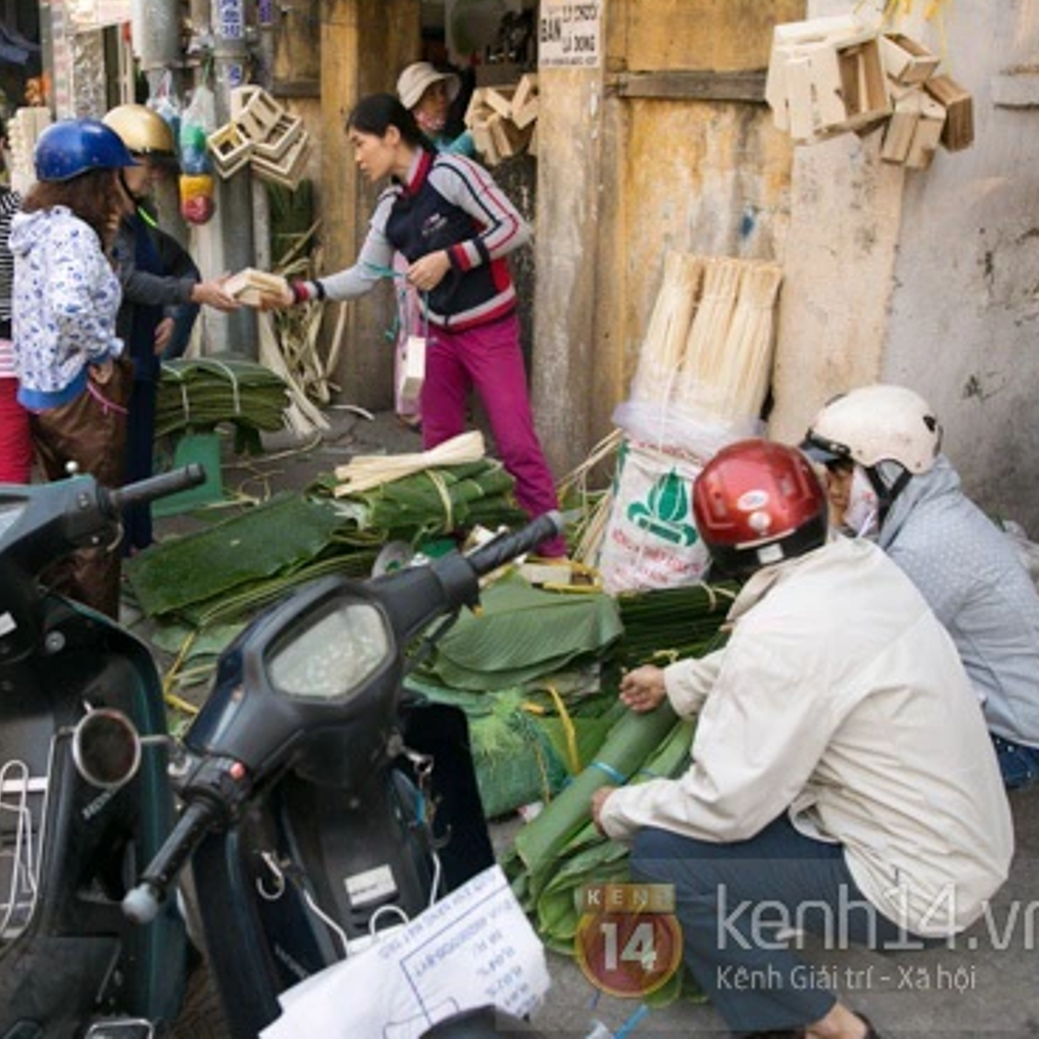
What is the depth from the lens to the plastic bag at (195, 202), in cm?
712.9
